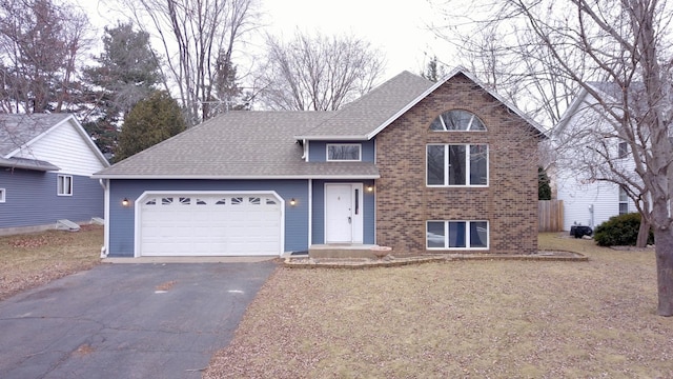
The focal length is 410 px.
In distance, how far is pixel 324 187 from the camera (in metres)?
13.6

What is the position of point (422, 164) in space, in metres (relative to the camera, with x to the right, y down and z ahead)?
(2.74, -0.79, 13.12)

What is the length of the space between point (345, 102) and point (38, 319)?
24.2 metres

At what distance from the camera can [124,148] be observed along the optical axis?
851 inches

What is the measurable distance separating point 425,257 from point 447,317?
5735mm

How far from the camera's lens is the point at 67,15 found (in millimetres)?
6820

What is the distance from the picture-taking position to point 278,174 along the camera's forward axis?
515 inches

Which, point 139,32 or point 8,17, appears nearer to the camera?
point 8,17

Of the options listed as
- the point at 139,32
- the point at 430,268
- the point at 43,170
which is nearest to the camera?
the point at 430,268

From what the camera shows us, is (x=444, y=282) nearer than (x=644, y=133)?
No

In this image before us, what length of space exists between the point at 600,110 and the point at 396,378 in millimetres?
5683

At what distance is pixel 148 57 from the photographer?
1172 inches

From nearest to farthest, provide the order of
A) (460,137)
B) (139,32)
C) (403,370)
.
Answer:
(403,370) < (460,137) < (139,32)

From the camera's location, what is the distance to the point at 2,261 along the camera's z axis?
41.8 ft

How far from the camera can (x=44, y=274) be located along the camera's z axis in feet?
35.7

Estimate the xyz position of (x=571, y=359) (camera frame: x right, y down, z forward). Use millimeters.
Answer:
(2862, 2068, 4996)

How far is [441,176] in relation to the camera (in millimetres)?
13219

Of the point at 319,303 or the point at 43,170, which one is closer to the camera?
the point at 319,303

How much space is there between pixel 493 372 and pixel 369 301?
3.11 meters

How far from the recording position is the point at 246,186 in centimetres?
1334

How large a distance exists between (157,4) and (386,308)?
89.6ft

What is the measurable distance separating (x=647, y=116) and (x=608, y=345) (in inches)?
135

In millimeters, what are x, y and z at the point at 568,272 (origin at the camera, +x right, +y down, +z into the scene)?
(5765, 2053, 10203)
